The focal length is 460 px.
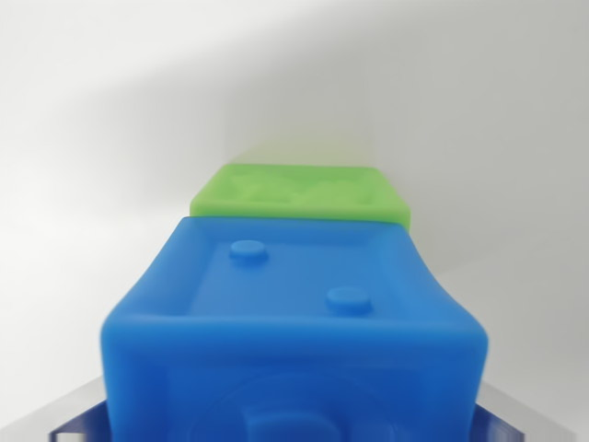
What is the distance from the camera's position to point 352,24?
0.151 m

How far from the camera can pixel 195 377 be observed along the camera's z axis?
7.0 centimetres

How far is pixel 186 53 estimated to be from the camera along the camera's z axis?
0.153m

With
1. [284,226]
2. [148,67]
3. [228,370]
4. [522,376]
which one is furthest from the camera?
[522,376]

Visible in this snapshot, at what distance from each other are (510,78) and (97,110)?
5.46 inches

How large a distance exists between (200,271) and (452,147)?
4.30 inches

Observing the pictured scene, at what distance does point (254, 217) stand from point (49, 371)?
132 millimetres

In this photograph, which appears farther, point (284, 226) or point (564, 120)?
point (564, 120)

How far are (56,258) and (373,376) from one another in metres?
0.146

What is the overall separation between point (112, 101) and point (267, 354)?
122 millimetres

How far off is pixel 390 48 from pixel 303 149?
43 millimetres

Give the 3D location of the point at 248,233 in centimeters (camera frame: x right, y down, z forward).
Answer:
(-1.2, 0.2, 10.6)

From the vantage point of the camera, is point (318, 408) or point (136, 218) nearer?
point (318, 408)

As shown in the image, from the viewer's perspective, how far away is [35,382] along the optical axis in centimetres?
19.1

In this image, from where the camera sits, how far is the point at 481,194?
16.7 cm

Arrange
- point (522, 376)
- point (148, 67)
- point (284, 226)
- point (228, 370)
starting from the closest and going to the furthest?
point (228, 370) < point (284, 226) < point (148, 67) < point (522, 376)

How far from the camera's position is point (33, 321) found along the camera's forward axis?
7.19 inches

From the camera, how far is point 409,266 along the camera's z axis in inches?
3.62

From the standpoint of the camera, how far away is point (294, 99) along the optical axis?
0.158 m

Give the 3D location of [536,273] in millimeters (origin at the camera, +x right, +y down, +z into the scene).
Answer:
(88, 19, 176)

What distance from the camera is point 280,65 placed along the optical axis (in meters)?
0.154

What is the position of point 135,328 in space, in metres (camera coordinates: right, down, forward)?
(-0.024, 0.015, 0.069)
